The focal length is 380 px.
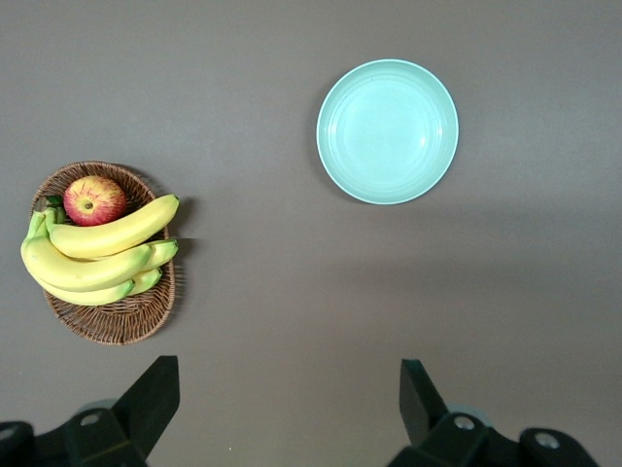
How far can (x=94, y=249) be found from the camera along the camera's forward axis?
49.6cm

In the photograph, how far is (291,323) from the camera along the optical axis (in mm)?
601

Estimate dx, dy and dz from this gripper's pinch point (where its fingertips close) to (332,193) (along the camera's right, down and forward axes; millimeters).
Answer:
(38, -129, 401)

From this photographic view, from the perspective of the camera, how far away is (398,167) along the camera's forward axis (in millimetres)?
555

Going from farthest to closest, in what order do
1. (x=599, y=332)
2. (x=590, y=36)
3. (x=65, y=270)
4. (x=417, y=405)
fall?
1. (x=599, y=332)
2. (x=590, y=36)
3. (x=65, y=270)
4. (x=417, y=405)

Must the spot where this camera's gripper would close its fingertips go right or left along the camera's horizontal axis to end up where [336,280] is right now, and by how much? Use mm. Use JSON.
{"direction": "right", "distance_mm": 46}

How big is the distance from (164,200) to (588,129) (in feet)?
2.020

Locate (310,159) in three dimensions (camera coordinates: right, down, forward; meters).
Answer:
(-0.005, -0.116, 0.558)

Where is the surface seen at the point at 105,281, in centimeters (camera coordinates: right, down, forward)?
(-27.5, 5.8, 49.3)

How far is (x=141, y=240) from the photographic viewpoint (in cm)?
51.3

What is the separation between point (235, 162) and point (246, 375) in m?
0.341

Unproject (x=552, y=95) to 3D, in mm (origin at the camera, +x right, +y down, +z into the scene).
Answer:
(344, -204, 538)

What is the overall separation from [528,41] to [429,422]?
59.4 centimetres

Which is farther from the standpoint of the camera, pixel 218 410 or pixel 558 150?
pixel 218 410

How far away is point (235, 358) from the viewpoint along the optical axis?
2.010 ft

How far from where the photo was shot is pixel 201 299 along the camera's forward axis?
1.955 ft

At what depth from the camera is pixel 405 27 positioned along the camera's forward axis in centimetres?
52.6

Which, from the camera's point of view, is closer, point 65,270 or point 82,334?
point 65,270

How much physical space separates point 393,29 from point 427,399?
539 mm

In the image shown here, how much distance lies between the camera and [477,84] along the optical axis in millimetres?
537

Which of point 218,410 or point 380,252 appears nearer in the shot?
point 380,252

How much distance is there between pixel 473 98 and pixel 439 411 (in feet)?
1.743

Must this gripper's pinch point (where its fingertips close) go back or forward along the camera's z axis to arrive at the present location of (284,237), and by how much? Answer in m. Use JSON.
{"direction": "forward", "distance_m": 0.413}

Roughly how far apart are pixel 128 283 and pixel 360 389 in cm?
39.4

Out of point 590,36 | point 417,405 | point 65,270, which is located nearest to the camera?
point 417,405

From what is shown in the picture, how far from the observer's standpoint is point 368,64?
20.01 inches

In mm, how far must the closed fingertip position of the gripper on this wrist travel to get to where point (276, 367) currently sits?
477
